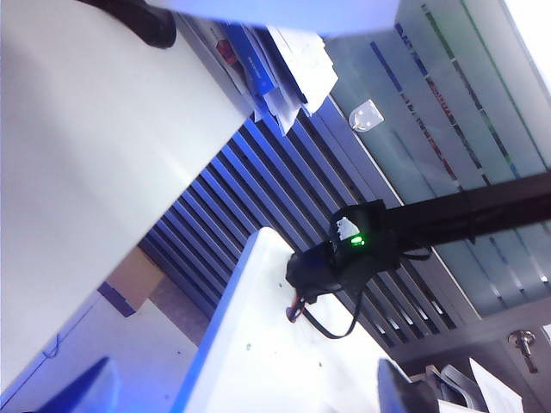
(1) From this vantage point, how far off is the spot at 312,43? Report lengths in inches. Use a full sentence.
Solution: The spot at 312,43 sits 27.1 in from the camera.
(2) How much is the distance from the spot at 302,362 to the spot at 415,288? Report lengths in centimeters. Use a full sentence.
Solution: The estimated distance from the spot at 415,288 to the spot at 302,362 is 66.0 cm.
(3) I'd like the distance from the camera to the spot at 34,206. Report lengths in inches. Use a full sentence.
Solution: From the viewpoint of this photo, the spot at 34,206 is 11.2 in away.
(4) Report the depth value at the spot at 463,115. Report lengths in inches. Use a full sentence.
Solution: Seen from the camera, the spot at 463,115 lies at a depth of 32.1 in.
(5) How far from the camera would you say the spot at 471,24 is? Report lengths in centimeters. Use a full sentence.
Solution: The depth of the spot at 471,24 is 74.3 cm.
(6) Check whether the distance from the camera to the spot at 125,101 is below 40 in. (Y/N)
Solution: Y
